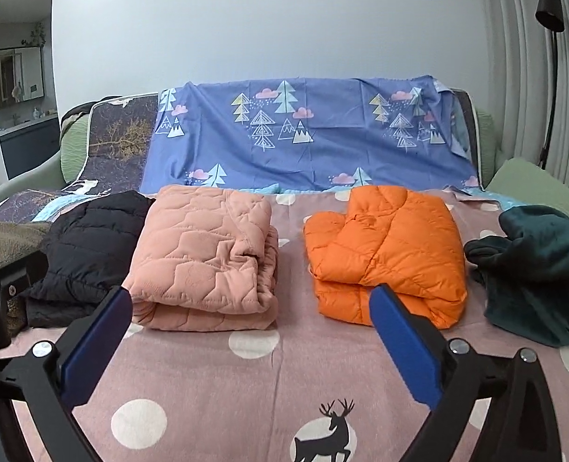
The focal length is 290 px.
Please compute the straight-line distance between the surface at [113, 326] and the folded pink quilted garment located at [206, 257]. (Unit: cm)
~29cm
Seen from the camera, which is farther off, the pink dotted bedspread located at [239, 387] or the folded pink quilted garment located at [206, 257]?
That would be the folded pink quilted garment.
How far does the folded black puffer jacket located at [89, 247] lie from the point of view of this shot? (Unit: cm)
Maybe 40cm.
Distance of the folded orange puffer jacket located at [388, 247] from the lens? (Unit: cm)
Roughly 38cm.
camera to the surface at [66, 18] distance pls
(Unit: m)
Estimated at 1.09m.
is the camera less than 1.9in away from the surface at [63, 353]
Nope
